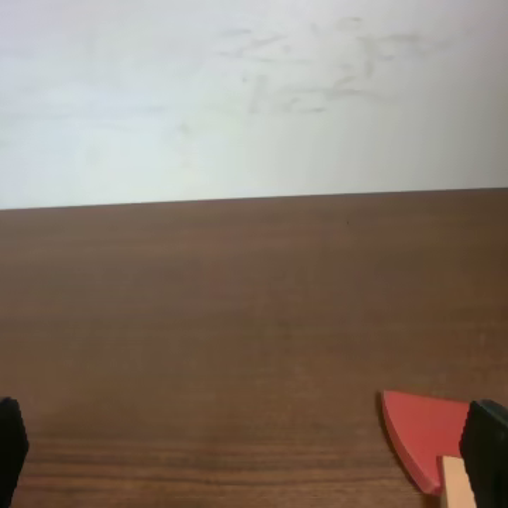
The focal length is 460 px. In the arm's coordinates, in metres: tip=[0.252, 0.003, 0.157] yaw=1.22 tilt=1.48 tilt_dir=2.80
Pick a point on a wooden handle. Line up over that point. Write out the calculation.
Wooden handle: at (456, 487)
Spot straight below the gripper: below the image
Gap right in the image ≈ 0.107 m
Gap up in the image ≈ 0.083 m
Image right, in the arm's axes = (cos(yaw), sin(yaw)) = (cos(1.22), sin(1.22)) = (0.344, 0.939)
Image up, in the arm's axes = (-sin(yaw), cos(yaw)) = (-0.939, 0.344)
Move = gap right × image right + gap up × image up = 0.107 × (0.344, 0.939) + 0.083 × (-0.939, 0.344) = (-0.041, 0.129) m
Target = tip + move = (0.252, 0.003) + (-0.041, 0.129) = (0.211, 0.132) m
Distance to move = √((-0.041)² + 0.129²) = 0.135 m
Lined up to begin with (within 0.02 m)? 0.135 ≥ 0.02, so no
